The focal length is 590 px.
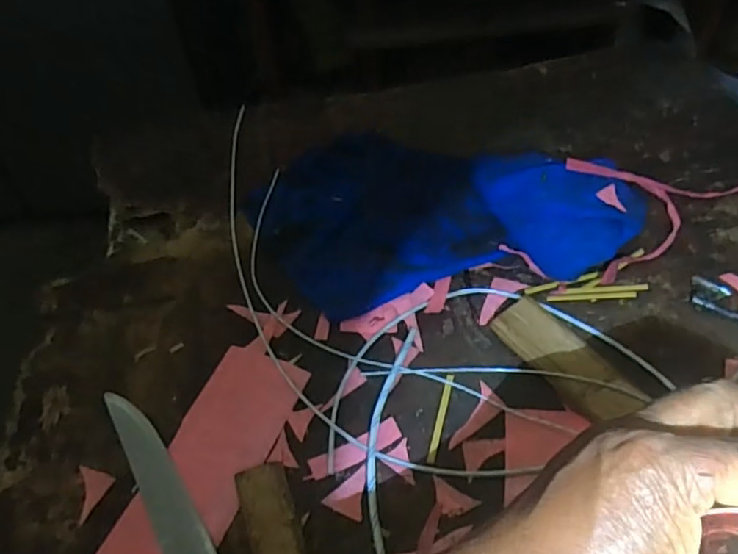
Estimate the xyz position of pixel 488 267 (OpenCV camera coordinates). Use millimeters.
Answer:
(106, -9, 522)

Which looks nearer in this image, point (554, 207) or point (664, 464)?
point (664, 464)

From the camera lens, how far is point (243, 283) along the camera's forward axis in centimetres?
51.4

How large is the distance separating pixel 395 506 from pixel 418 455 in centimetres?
4.0

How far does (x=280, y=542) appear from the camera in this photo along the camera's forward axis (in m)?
0.37

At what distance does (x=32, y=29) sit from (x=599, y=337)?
1.29 meters

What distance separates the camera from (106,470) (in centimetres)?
42.1

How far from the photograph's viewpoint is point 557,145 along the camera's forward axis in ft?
2.03

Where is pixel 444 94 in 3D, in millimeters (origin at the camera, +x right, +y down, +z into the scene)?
(87, -209, 672)

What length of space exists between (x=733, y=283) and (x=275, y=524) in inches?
16.13

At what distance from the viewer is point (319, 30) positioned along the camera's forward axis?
4.364 feet

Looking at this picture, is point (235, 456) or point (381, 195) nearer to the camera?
point (235, 456)

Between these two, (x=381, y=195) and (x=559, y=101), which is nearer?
(x=381, y=195)

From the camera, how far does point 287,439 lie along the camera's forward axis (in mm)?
429

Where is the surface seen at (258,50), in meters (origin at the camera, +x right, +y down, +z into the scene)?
(-0.253, -0.516, 1.336)

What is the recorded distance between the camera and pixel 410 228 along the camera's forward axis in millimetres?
530

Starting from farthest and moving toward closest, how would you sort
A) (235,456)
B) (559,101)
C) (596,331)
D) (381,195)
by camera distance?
(559,101)
(381,195)
(596,331)
(235,456)

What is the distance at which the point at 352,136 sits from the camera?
629 millimetres

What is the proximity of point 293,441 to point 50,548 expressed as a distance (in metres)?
0.17

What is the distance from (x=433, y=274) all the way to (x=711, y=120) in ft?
1.19

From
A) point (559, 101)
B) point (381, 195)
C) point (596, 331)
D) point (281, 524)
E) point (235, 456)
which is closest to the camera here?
point (281, 524)

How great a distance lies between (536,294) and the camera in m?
0.50

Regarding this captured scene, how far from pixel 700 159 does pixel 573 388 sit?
0.31m
